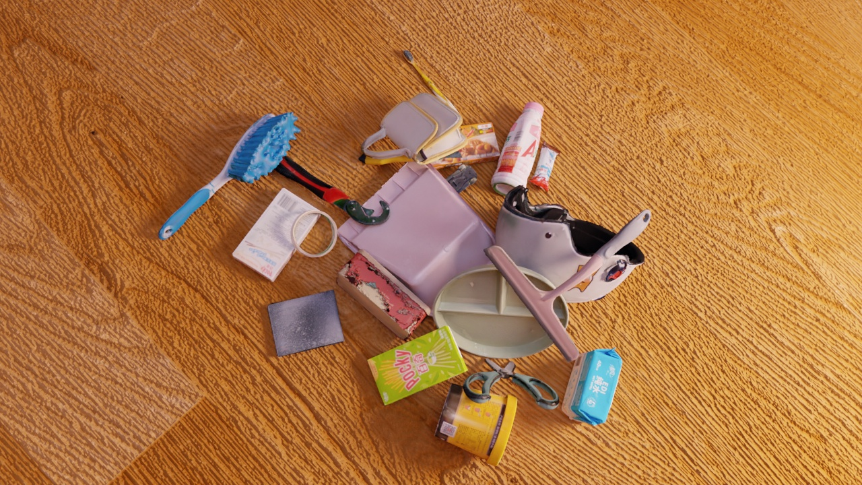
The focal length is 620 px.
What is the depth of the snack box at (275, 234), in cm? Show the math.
Edge pixels: (302, 198), (252, 269)
Physical size parallel to the image plane ≈ 15.7 cm
Size in pixels = √((302 − 252)² + (269 − 198)²) = 87 px
Distance from the camera = focal length × physical size ÷ size in pixels = 620 × 15.7 ÷ 87 = 111.9 cm
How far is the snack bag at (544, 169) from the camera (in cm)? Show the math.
Edge pixels: (552, 146), (537, 186)
Physical size parallel to the image plane ≈ 8.6 cm
Size in pixels = √((552 − 537)² + (186 − 146)²) = 43 px
Distance from the camera = focal length × physical size ÷ size in pixels = 620 × 8.6 ÷ 43 = 124.0 cm
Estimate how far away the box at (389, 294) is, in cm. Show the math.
Edge pixels: (347, 262), (419, 324)
Physical size parallel to the image plane ≈ 16.8 cm
Size in pixels = √((419 − 347)² + (324 − 262)²) = 95 px
Distance from the camera = focal length × physical size ÷ size in pixels = 620 × 16.8 ÷ 95 = 109.6 cm
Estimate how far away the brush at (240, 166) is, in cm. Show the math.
Edge pixels: (276, 116), (165, 239)
Physical size parallel to the image plane ≈ 30.1 cm
Size in pixels = √((276 − 165)² + (239 − 116)²) = 166 px
Distance from the camera = focal length × physical size ÷ size in pixels = 620 × 30.1 ÷ 166 = 112.4 cm
